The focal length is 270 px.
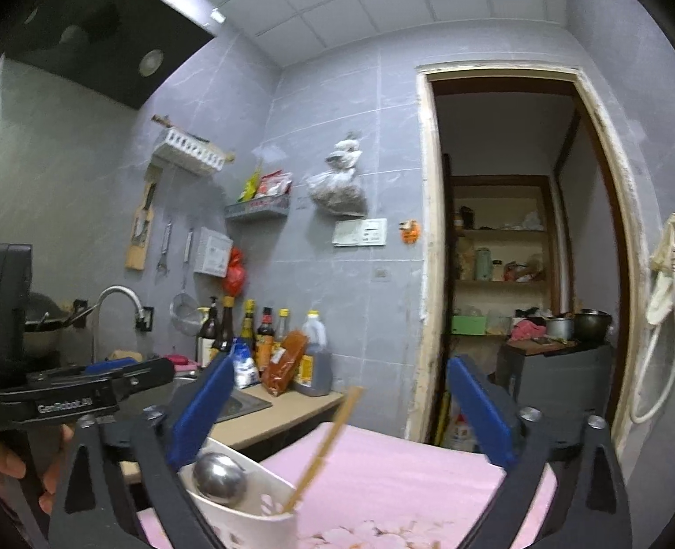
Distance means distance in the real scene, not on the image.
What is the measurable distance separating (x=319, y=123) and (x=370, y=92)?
252 mm

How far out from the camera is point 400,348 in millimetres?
737

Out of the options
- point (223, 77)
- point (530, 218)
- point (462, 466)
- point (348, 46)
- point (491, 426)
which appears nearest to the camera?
point (491, 426)

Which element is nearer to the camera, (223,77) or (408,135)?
(408,135)

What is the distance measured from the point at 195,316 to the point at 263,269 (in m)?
0.319

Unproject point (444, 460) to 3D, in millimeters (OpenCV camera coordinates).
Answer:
(185, 322, 362)

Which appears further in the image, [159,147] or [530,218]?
[530,218]

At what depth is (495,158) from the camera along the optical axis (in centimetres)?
174.3

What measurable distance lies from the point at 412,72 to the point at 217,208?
0.974 metres

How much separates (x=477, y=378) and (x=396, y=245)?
0.726m

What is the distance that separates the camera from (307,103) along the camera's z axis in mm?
1079

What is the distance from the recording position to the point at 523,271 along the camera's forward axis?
5.472ft

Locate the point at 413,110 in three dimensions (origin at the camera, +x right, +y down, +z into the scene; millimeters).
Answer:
(274, -594, 829)

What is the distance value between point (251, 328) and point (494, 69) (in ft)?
4.483

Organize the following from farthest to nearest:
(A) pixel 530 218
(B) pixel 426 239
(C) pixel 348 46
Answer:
(A) pixel 530 218
(C) pixel 348 46
(B) pixel 426 239

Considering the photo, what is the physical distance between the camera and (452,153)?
1.906 m

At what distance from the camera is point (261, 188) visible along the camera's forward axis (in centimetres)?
97.6

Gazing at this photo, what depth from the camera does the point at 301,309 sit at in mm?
904

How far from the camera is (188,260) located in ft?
2.842

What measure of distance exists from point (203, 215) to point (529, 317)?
1.978 metres

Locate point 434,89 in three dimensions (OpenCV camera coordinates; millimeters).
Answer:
(412, -787, 902)

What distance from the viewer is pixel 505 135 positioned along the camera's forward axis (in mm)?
1504

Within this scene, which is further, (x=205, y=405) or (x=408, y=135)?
(x=408, y=135)
